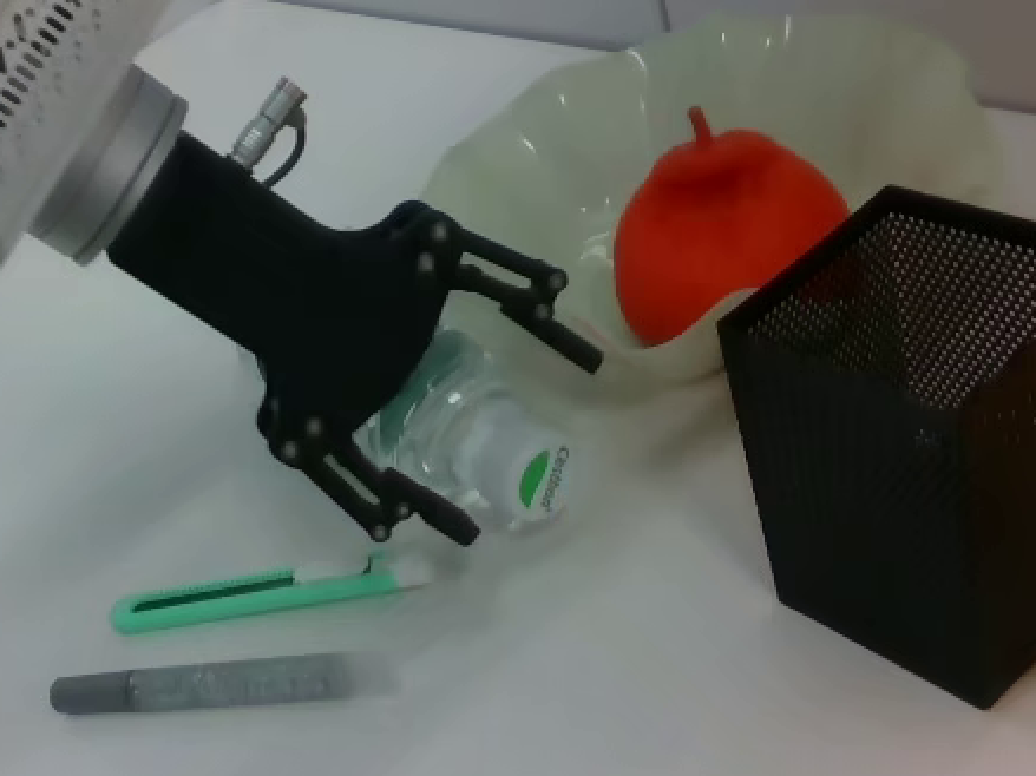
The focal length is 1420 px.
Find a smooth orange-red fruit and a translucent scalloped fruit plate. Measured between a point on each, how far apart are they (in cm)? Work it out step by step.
Smooth orange-red fruit: pixel (725, 232), depth ≈ 51.7 cm
Translucent scalloped fruit plate: pixel (907, 79), depth ≈ 57.7 cm
Offset in the image plane ≈ 11.2 cm
Depth offset = 57.7 − 51.7 = 6.0 cm
Total distance = √(offset in the image plane² + depth offset²) = √(11.2² + 6.0²) = 12.7 cm
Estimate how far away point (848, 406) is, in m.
0.356
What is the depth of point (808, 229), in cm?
50.1
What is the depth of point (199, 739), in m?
0.486
